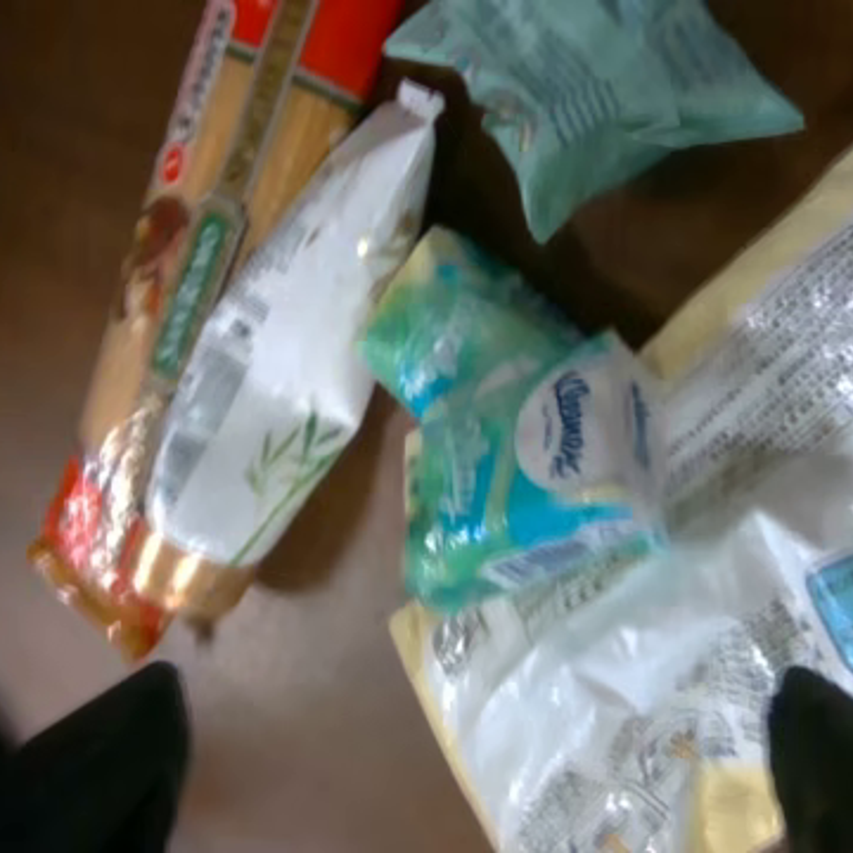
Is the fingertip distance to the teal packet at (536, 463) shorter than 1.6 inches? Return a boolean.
False

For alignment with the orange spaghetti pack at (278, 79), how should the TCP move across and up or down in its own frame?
2.9 inches to the left and 2.7 inches up

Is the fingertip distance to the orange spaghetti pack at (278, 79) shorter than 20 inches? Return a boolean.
True

